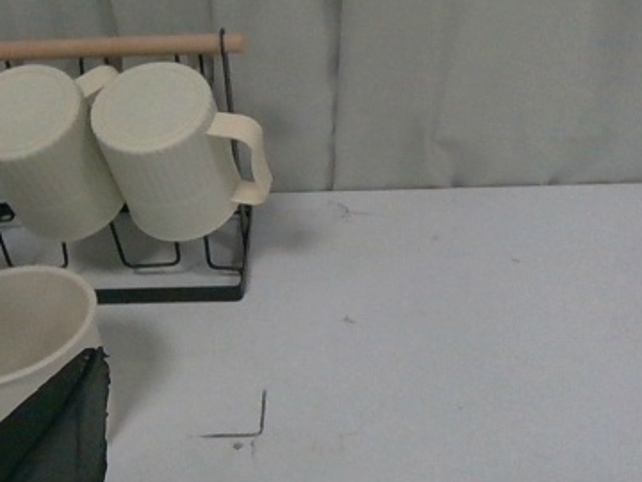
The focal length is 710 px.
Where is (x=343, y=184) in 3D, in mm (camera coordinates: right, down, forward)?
(20, -51, 637)

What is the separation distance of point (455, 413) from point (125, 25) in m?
0.358

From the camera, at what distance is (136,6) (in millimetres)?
509

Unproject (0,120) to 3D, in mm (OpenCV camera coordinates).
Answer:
(-192, -72, 417)

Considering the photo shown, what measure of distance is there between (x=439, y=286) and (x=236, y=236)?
0.165m

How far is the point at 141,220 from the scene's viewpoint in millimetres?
471

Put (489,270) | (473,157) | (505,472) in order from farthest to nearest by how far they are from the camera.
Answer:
(473,157)
(489,270)
(505,472)

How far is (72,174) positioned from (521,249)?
1.125 ft

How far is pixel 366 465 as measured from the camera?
403 mm

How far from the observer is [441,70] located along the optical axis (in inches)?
21.66

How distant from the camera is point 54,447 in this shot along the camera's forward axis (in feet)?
0.275

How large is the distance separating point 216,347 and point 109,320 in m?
0.084

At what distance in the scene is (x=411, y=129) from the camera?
1.940 feet

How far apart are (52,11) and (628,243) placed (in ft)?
1.577

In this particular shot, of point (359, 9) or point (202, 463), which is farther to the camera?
point (359, 9)

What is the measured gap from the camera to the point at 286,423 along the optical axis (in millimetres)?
427

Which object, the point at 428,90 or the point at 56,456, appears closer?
the point at 56,456

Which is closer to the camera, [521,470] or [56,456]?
[56,456]

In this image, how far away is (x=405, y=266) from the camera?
21.62 inches

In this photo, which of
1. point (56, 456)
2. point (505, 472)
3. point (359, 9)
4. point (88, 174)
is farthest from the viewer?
point (359, 9)

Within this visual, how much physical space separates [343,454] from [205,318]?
148 millimetres

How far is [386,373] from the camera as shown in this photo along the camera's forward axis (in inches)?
18.05

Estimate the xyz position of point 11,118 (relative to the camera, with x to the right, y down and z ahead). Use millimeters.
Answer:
(-185, -73, 418)
